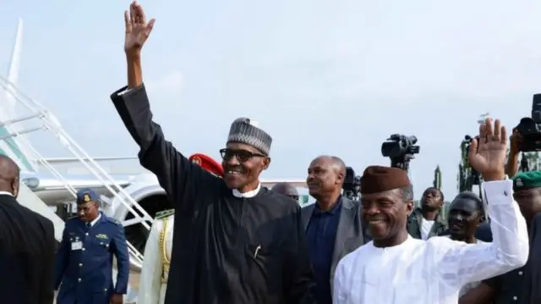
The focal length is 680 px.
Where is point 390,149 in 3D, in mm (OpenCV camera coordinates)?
(805, -17, 4543)

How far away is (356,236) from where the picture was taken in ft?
13.8

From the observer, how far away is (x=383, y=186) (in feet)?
9.41

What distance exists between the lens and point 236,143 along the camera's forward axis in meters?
3.31

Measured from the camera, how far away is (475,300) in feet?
12.9

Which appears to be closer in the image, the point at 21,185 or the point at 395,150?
the point at 395,150

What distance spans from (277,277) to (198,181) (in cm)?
60

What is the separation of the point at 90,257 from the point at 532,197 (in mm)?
4593

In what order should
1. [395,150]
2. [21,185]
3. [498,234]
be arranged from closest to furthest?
[498,234]
[395,150]
[21,185]

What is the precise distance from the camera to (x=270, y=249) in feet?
10.7

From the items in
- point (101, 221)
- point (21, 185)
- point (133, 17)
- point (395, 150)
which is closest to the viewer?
point (133, 17)

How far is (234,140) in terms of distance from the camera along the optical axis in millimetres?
3312

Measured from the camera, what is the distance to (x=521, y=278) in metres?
3.69

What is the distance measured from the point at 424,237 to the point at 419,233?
0.41 meters

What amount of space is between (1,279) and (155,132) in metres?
1.58

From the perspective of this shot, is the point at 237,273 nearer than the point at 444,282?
No

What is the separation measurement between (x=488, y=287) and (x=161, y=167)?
2.04 meters

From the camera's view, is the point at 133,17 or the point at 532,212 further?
the point at 532,212

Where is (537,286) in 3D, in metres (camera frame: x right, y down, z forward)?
(1.31, 0.66, 3.35)

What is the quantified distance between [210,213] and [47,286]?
154 centimetres

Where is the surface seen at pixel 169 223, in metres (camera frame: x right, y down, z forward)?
(-0.61, 0.43, 4.12)

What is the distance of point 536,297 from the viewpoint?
3.34 metres

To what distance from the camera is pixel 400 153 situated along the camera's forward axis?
453 centimetres
